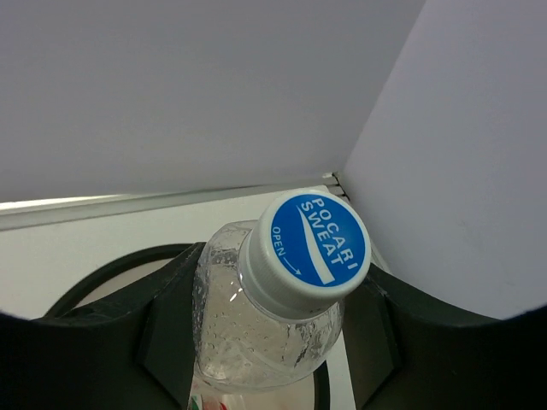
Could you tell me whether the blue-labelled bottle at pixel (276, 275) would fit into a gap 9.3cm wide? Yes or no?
Yes.

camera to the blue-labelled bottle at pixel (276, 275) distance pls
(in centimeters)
I'd say 8.2cm.

